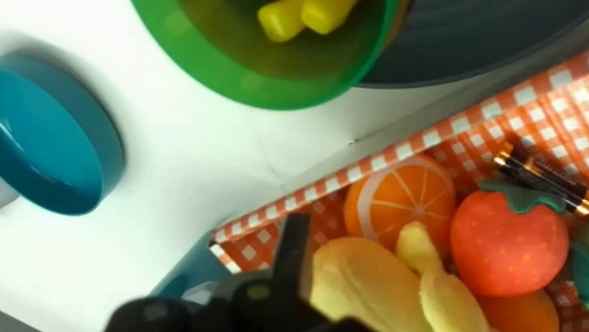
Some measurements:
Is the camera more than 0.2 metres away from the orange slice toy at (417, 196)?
Yes
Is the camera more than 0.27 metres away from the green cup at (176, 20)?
No
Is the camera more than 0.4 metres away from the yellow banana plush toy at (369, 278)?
No
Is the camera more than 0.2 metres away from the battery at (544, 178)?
Yes
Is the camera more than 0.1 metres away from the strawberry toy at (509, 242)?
Yes
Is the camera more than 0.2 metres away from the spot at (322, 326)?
No
